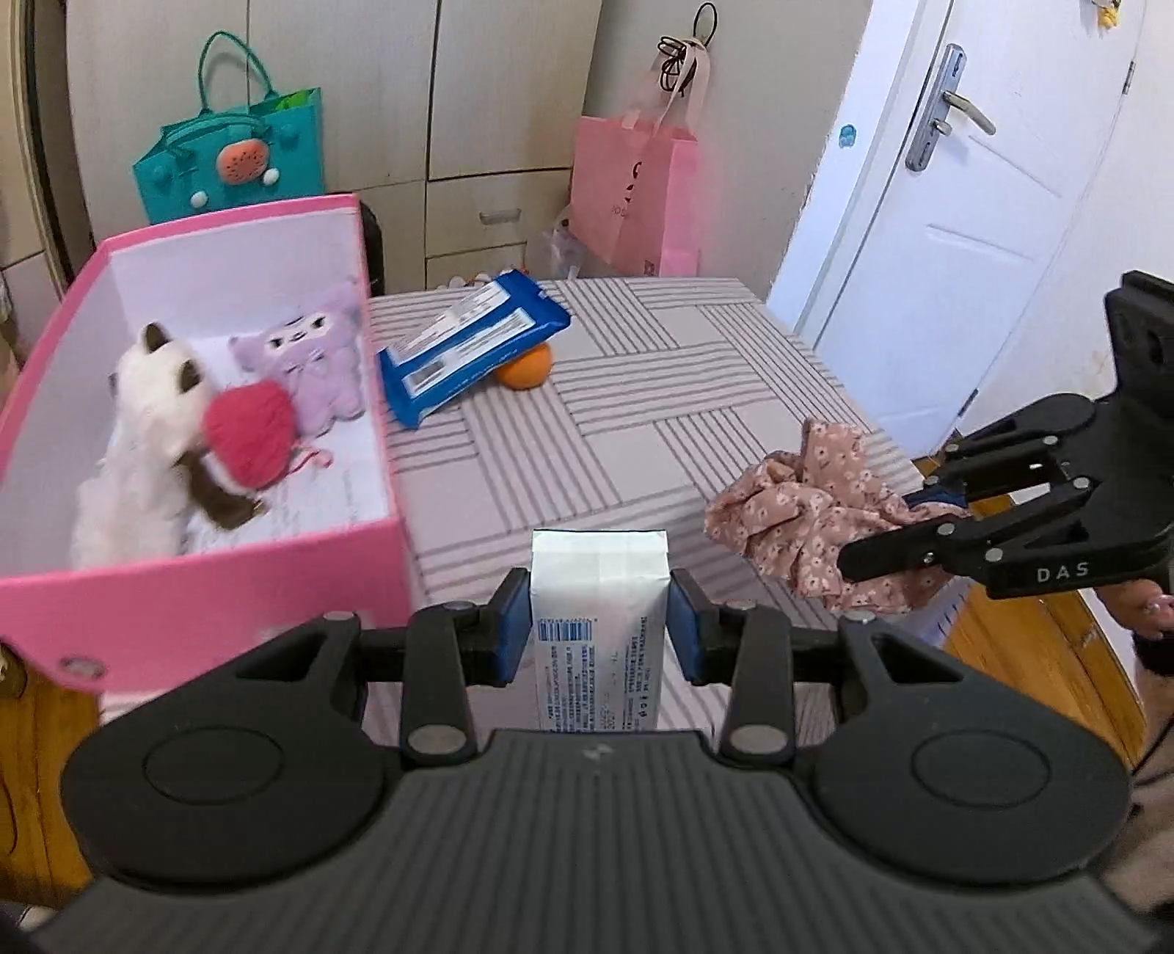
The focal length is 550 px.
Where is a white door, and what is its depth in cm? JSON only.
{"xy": [976, 221], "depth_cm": 77.8}
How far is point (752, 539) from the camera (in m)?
0.233
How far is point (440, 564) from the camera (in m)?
0.283
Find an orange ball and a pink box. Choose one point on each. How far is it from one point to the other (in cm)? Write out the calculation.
Orange ball: at (525, 368), depth ≈ 37.0 cm
Pink box: at (221, 588), depth ≈ 15.2 cm
Offset across the image ≈ 13.2 cm
Depth offset = 37.0 - 15.2 = 21.8 cm
Distance = √(offset across the image² + depth offset²) = √(13.2² + 21.8²) = 25.5 cm
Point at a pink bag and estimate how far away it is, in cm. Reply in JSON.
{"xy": [635, 191], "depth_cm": 86.8}
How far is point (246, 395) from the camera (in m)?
0.275
